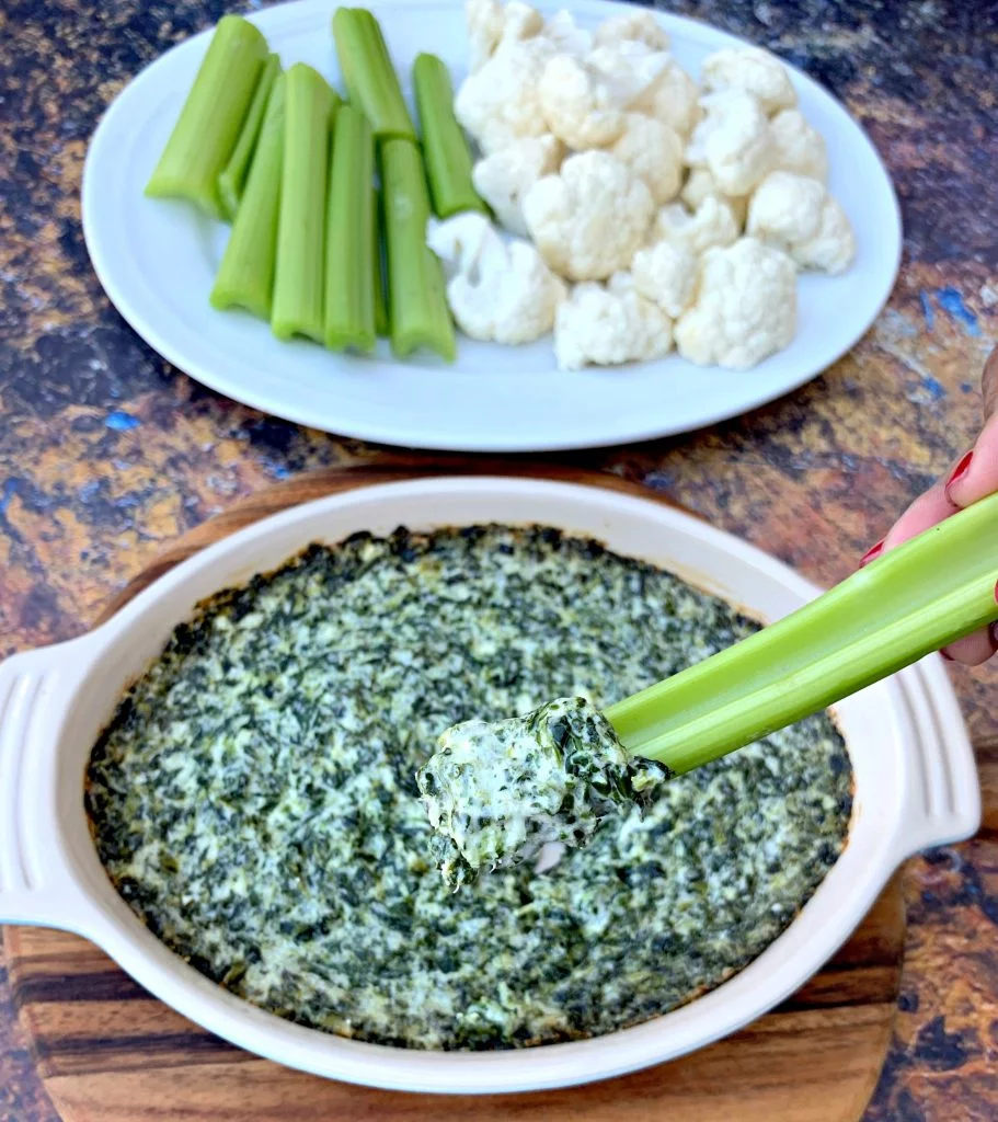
> So how far away from us is the baking dish handle at 938,763 in this picture, in cm?
39.7 centimetres
> How wide does the cauliflower floret at 588,217 measure, in cm?
4.0 centimetres
> From the camera, how far is the cauliflower floret at 588,217, in cm?
51.5 centimetres
